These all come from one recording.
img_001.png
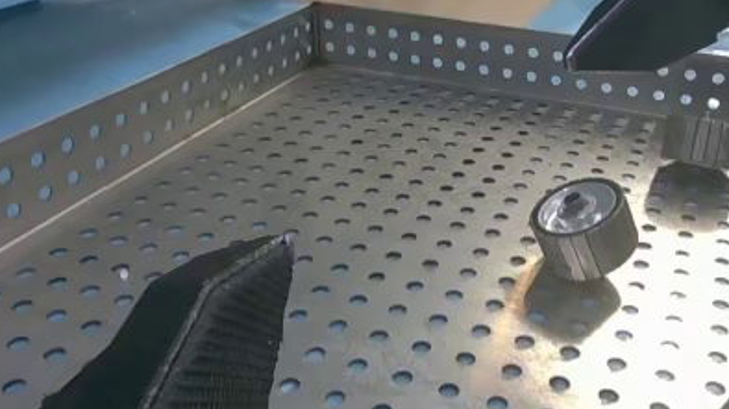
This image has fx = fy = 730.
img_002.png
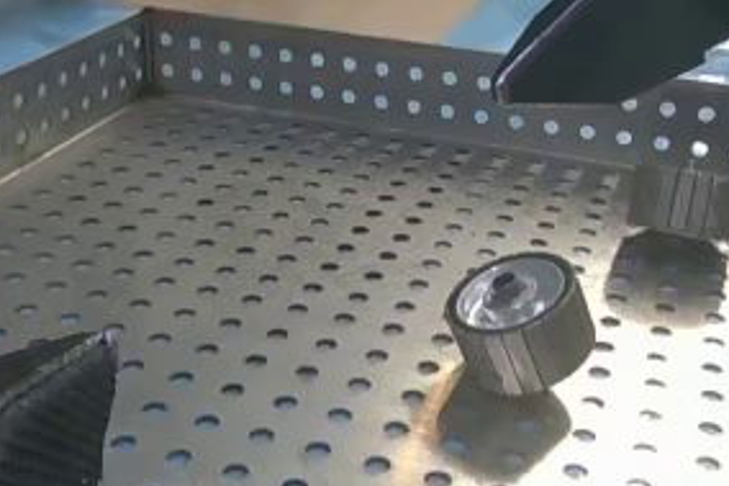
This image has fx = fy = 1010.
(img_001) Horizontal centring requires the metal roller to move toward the left.
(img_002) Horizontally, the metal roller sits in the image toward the right.
